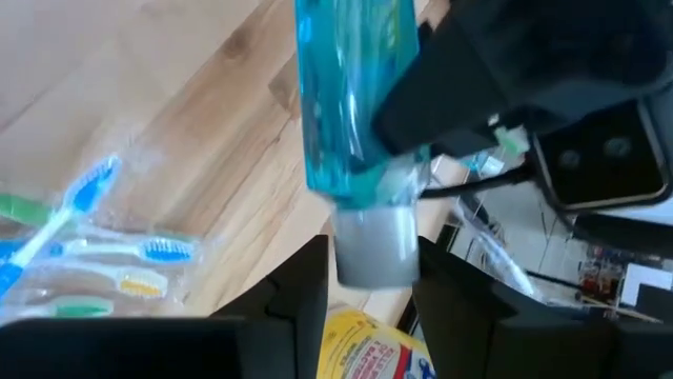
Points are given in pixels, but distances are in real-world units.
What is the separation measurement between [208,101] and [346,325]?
0.770 feet

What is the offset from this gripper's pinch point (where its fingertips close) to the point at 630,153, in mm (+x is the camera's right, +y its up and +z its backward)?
(106, 33, -26)

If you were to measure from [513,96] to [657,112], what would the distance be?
0.086 metres

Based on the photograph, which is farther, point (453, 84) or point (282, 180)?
point (282, 180)

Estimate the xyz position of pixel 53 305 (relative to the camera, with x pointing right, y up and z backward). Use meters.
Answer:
(-0.150, -0.061, -0.178)

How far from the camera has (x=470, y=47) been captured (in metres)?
0.089

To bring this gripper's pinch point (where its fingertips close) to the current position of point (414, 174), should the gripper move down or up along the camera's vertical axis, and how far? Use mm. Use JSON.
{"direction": "up", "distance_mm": 23}

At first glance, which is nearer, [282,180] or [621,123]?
[621,123]

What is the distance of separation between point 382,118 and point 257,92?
0.638 feet

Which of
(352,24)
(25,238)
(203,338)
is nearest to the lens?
(203,338)

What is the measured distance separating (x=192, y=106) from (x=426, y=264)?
196 millimetres

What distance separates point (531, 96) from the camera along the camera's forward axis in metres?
0.091

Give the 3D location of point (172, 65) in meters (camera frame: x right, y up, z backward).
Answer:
(-0.102, 0.078, -0.211)

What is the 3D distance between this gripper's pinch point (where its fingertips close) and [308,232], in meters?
0.215

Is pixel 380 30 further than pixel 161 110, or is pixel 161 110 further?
pixel 161 110

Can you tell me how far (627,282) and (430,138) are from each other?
4252 millimetres

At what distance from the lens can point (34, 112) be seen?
16.8 centimetres

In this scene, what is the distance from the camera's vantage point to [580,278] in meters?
3.581

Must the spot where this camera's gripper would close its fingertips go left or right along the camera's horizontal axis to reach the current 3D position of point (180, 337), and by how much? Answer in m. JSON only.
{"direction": "left", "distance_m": 0.027}

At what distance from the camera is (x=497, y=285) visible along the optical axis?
0.229ft

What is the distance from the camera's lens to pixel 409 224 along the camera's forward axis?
91 millimetres

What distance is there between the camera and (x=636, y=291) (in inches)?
121.92

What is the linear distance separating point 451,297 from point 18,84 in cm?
21.2

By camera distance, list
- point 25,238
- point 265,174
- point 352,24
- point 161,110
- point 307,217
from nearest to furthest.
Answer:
point 352,24, point 25,238, point 161,110, point 265,174, point 307,217

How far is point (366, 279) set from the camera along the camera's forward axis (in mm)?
89

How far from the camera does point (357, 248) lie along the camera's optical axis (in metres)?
0.090

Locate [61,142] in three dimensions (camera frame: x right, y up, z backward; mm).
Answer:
(-145, 25, -178)
